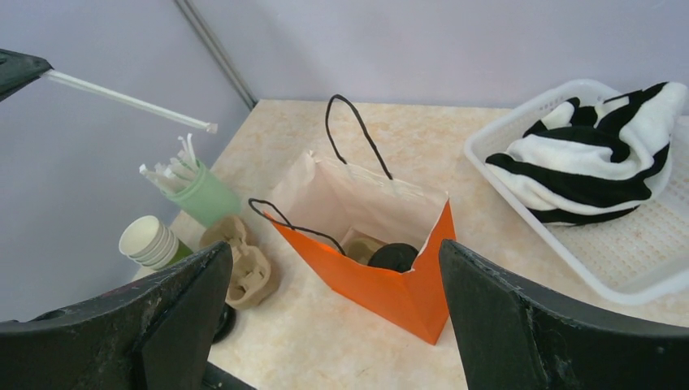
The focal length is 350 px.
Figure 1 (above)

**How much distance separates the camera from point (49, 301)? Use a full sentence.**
The estimated depth of point (49, 301) from the camera is 75.9 cm.

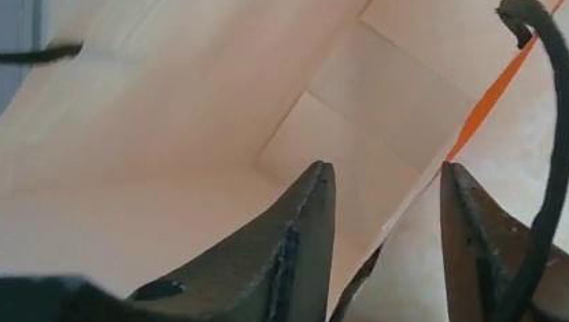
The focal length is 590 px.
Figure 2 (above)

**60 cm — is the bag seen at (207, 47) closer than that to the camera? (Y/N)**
Y.

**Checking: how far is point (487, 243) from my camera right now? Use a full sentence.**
Along the camera's viewing axis, point (487, 243) is 9.1 cm out.

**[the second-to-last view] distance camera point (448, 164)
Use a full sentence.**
Point (448, 164) lies at roughly 73.9 cm from the camera.

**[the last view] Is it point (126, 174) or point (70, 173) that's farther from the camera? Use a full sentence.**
Between point (70, 173) and point (126, 174), the one that lies farther from the camera is point (126, 174).

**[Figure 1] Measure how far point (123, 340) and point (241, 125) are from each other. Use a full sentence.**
In the real scene, point (123, 340) and point (241, 125) are separated by 106.3 cm, point to point.

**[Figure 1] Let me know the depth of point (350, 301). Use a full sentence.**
Point (350, 301) lies at roughly 63.5 cm from the camera.

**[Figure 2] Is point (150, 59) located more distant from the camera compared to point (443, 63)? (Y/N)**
N.

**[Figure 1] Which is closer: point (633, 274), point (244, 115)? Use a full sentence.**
Between point (633, 274) and point (244, 115), the one closer to the camera is point (633, 274).

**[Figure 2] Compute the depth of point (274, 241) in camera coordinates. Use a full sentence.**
Looking through the camera, point (274, 241) is about 9.8 cm away.

